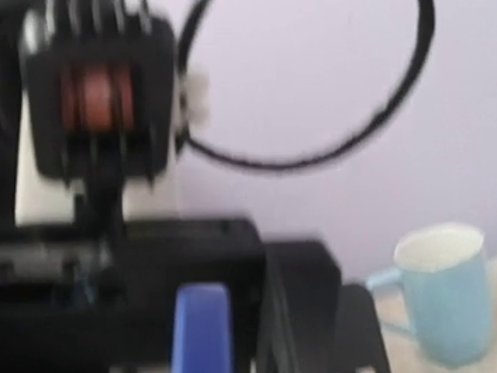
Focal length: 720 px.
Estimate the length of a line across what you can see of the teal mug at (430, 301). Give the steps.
Actual span: about 12.6 cm
Opposite edges: (421, 229), (438, 362)
Span in the image = sqrt((438 - 421)^2 + (362 - 229)^2) = 134 px
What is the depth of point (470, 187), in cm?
82.6
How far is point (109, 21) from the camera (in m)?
0.152
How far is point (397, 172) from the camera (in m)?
0.807
